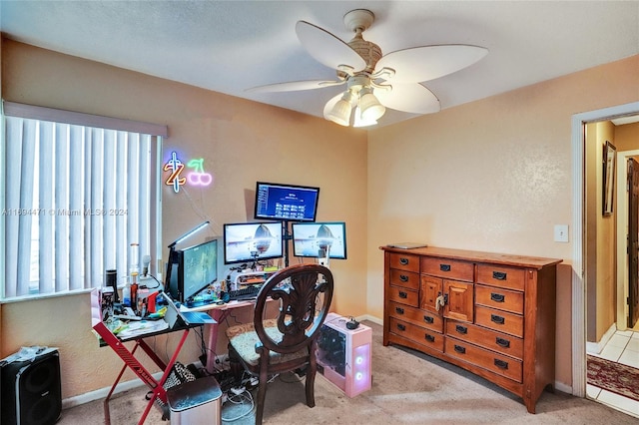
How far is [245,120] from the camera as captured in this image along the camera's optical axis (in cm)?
295

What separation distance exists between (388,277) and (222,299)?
160 cm

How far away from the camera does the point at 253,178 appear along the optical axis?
9.82 feet

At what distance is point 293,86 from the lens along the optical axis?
1.81 m

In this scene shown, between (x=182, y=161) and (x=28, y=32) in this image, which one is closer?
(x=28, y=32)

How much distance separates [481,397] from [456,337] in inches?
17.0

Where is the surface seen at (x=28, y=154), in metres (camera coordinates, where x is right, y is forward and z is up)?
(-1.91, 2.03, 0.38)

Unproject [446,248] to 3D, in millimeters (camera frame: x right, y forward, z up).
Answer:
(1247, 3037, -357)

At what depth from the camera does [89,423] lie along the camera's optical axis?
1.96 metres

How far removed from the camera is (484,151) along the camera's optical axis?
2842 mm

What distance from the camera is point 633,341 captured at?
3.22 meters

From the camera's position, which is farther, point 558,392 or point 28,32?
point 558,392

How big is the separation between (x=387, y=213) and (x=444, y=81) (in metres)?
1.62

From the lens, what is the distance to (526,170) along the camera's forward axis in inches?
101

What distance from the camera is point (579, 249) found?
229cm

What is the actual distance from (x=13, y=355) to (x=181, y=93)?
2122mm

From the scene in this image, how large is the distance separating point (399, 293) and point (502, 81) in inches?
79.3

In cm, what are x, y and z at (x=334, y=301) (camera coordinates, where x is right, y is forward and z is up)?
(18, 362, -104)

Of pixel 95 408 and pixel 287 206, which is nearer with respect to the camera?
pixel 95 408

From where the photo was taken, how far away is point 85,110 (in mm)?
2195

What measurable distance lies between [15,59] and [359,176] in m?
3.13
